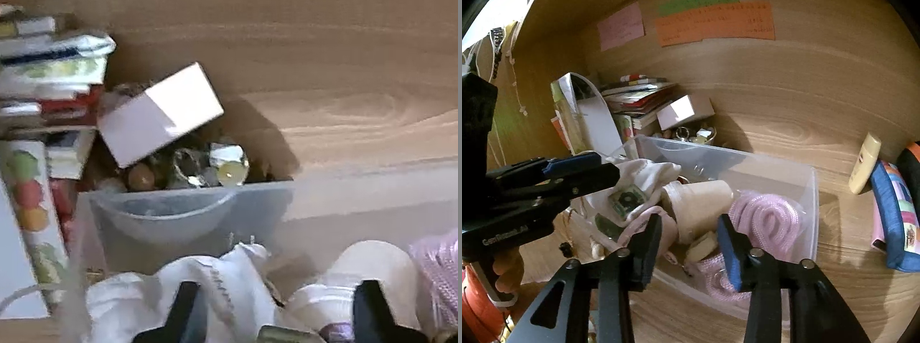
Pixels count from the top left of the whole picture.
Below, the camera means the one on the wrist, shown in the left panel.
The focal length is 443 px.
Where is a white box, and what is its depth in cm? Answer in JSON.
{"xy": [159, 112], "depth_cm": 24.9}
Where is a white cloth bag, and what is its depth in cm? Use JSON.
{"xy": [145, 299], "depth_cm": 15.6}
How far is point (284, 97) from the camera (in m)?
0.345
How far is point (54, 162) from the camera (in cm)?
21.2
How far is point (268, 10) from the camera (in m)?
0.303
